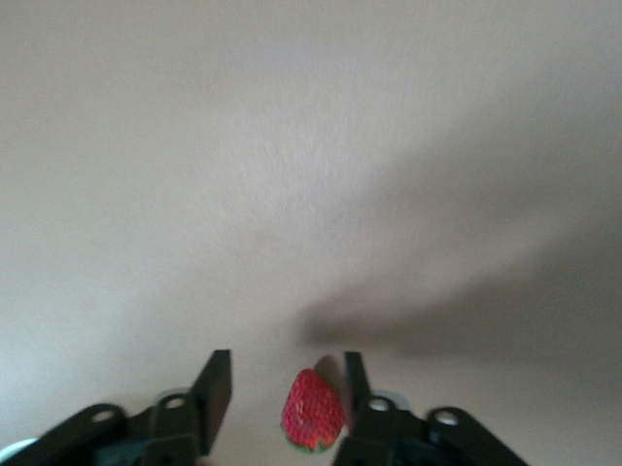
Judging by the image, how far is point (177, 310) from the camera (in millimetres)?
220

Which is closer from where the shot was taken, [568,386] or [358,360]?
[358,360]

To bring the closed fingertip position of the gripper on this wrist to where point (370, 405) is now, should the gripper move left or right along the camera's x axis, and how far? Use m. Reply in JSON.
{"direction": "right", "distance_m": 0.028}

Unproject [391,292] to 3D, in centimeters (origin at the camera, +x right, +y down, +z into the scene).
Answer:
(3.8, 2.8, 18.4)

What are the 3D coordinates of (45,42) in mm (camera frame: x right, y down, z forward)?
(-152, -109, 211)

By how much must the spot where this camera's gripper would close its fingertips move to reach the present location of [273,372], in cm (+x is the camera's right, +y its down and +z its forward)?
(-1.1, 1.7, 4.6)

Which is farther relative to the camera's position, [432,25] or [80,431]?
[432,25]

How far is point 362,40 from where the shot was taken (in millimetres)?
167

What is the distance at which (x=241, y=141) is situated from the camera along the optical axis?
0.625 feet

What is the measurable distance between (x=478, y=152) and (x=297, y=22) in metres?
0.101

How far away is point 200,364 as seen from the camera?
222 mm

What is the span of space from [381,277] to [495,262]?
0.052m

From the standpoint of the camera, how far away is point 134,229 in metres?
0.218

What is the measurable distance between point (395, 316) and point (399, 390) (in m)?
0.041

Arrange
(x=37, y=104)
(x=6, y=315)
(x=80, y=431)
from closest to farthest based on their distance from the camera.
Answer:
(x=80, y=431), (x=37, y=104), (x=6, y=315)

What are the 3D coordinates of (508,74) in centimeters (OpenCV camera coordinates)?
(8.1, -6.7, 15.5)

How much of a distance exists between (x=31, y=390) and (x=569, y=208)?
34.9 centimetres

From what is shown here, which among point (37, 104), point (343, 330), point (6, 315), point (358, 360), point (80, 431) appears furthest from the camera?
point (6, 315)

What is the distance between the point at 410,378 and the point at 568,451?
0.254 ft

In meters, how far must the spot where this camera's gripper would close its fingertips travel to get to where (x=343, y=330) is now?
0.042

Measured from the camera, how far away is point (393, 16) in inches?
6.38

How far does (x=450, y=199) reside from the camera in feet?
0.555

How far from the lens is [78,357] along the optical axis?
0.248 m

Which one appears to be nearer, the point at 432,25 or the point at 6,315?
the point at 432,25

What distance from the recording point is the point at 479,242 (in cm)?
16.9

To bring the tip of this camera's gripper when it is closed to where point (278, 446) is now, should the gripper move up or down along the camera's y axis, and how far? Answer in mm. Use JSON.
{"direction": "down", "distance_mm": 64}

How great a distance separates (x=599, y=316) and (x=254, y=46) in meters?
0.199
